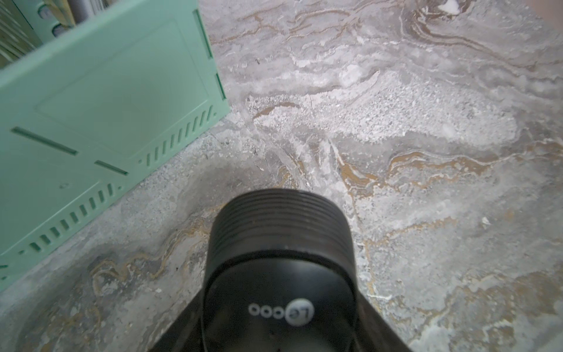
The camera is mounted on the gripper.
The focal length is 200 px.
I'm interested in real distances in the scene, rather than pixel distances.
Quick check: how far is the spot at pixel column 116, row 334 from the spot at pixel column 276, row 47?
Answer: They're about 22.7 cm apart.
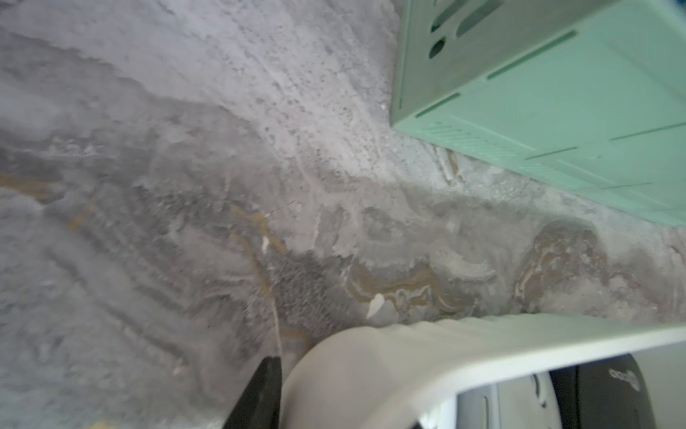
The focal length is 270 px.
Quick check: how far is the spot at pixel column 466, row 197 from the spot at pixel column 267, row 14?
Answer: They're about 13.5 cm apart.
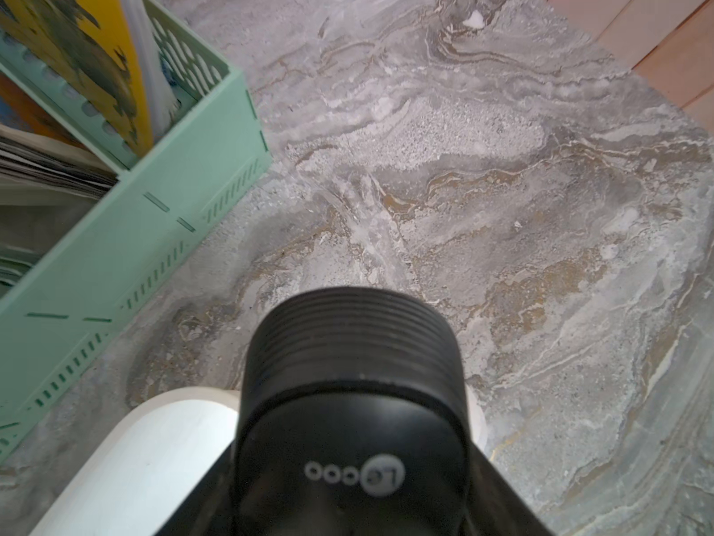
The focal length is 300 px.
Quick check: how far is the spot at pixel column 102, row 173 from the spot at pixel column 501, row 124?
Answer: They're about 30.9 cm apart.
